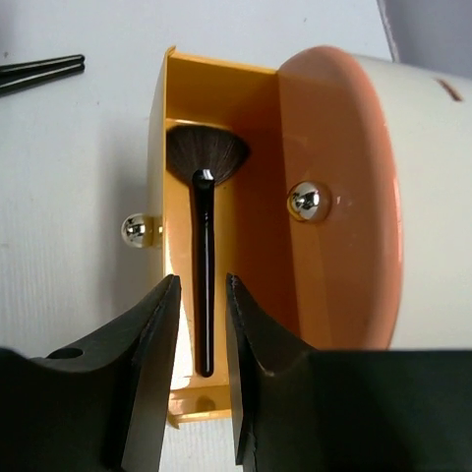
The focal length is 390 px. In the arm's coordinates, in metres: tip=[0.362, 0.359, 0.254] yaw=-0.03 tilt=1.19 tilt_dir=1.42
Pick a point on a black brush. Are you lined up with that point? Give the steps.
Black brush: pixel (204, 154)
Going straight down, the gripper lands at: (139, 326)
Error right in the image ≈ 0.028 m
Error up in the image ≈ 0.120 m
Image right, in the arm's axes = (cos(yaw), sin(yaw)) = (cos(-0.03), sin(-0.03)) = (1.000, -0.030)
Image up, in the arm's axes = (-sin(yaw), cos(yaw)) = (0.030, 1.000)
Move = error right × image right + error up × image up = 0.028 × (1.000, -0.030) + 0.120 × (0.030, 1.000) = (0.032, 0.119) m
Target = tip + move = (0.362, 0.359) + (0.032, 0.119) = (0.394, 0.478) m
Length of the move = √(0.032² + 0.119²) = 0.123 m
Lined up (within 0.02 m)? 0.123 ≥ 0.02, so no
